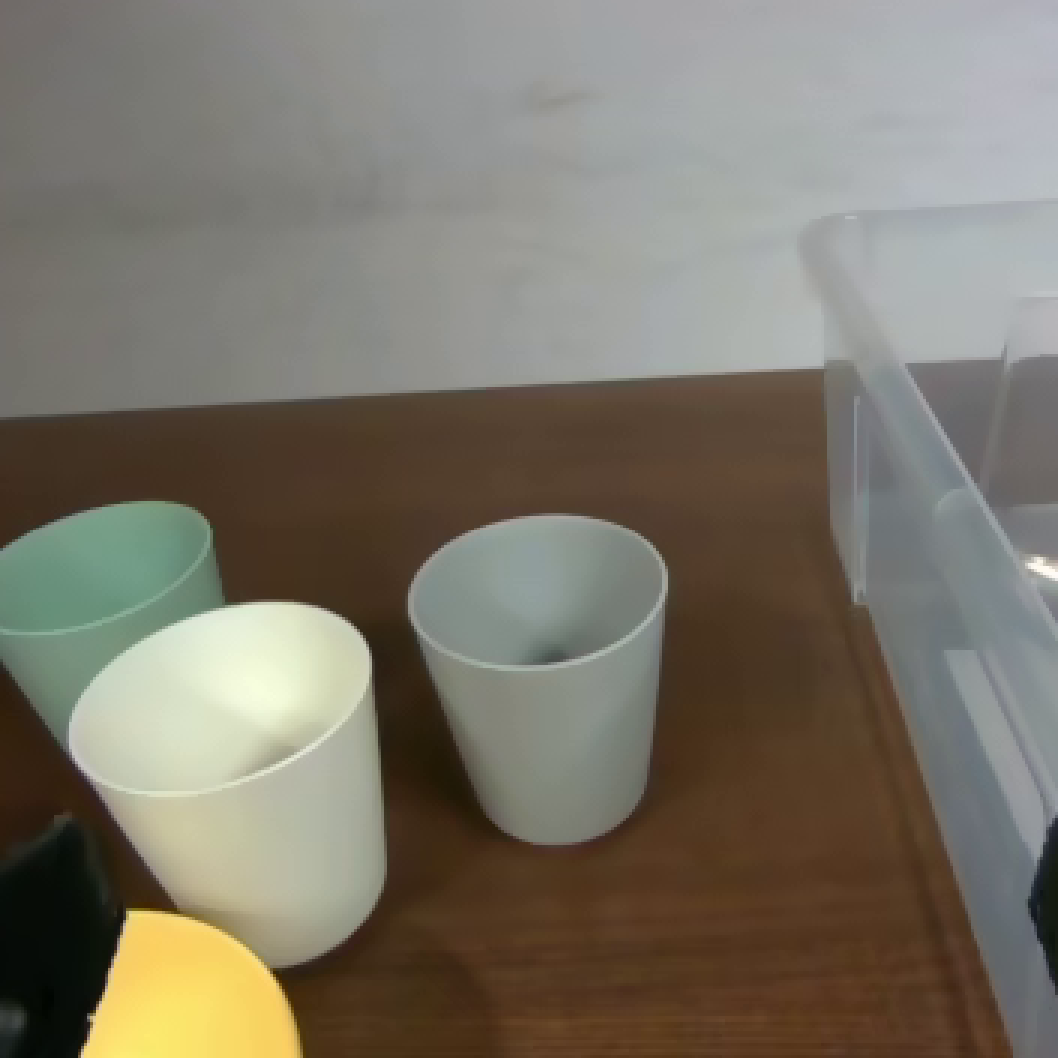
The white cup located at x=226, y=753 is approximately 6.6cm in width.
Lengthwise, the white cup located at x=226, y=753 comes in at around 10.1cm.
As the crow flies, the teal cup located at x=106, y=576 to the white cup located at x=226, y=753 is 9.7cm.
In camera coordinates, the white cup located at x=226, y=753 has a depth of 30.2cm.
Along the camera's viewing axis, the teal cup located at x=106, y=576 is 35.4cm out.
